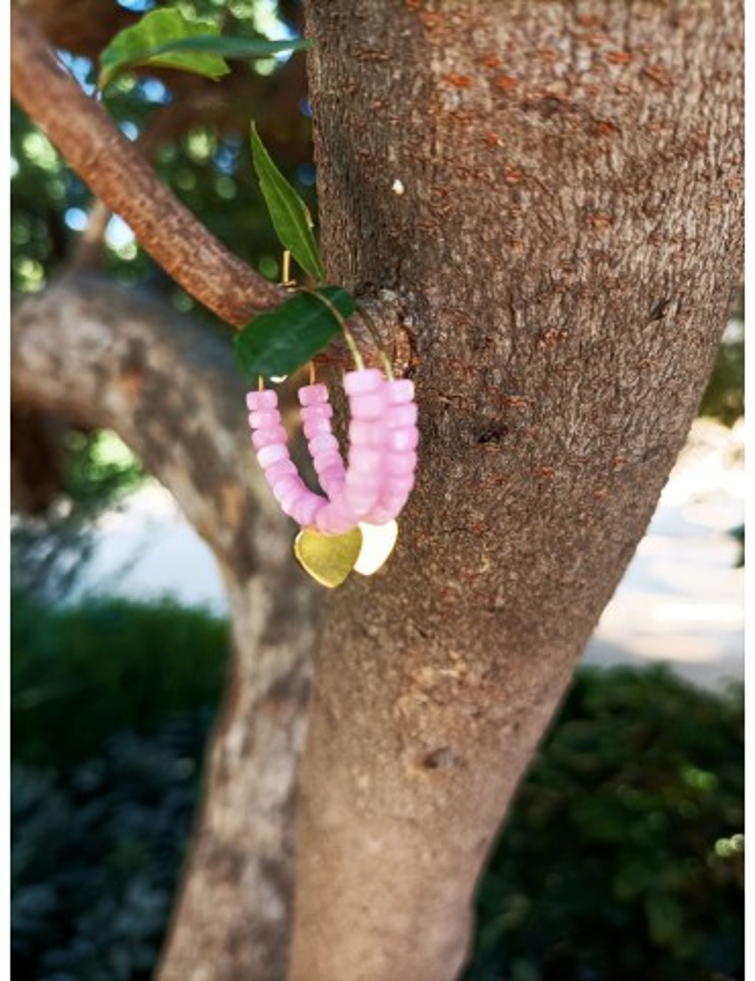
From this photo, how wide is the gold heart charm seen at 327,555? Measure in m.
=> 0.011 metres
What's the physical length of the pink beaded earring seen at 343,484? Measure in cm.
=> 4.4 centimetres
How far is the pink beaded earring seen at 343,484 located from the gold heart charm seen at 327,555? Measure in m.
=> 0.017 metres
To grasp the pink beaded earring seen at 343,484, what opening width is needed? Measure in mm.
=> 26 millimetres
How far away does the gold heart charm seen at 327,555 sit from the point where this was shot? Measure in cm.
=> 30.3 centimetres
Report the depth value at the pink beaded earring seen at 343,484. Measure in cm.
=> 29.2 centimetres
